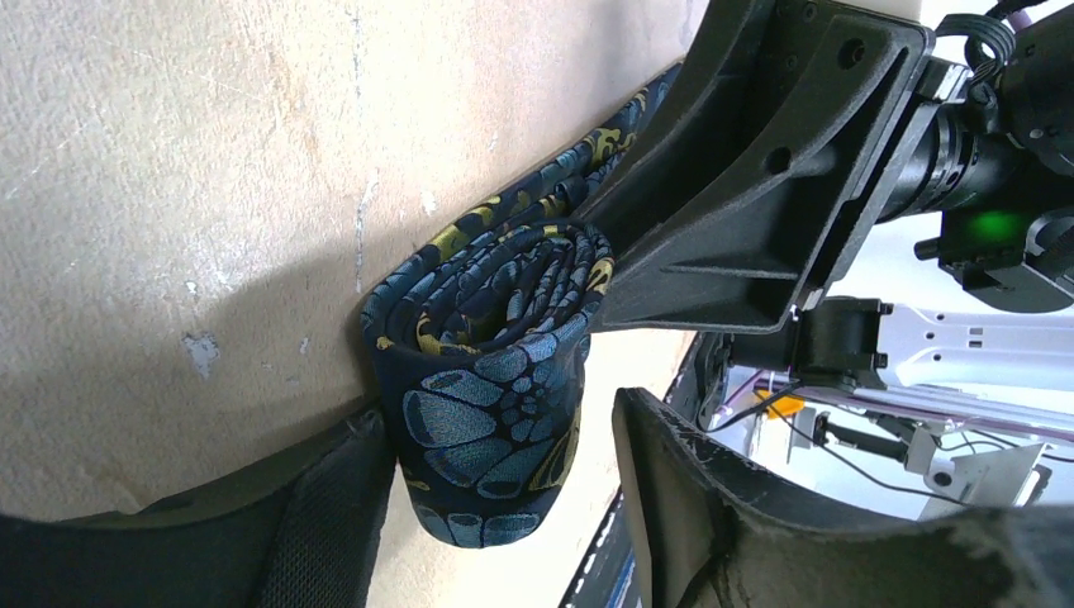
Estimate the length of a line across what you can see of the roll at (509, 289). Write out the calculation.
Real size ≈ 5.2 cm
Opposite edges: (404, 261), (596, 313)
Apparent size = √((596 − 404)² + (313 − 261)²) = 199 px
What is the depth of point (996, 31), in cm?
19.5
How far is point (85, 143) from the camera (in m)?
0.082
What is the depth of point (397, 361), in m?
0.121
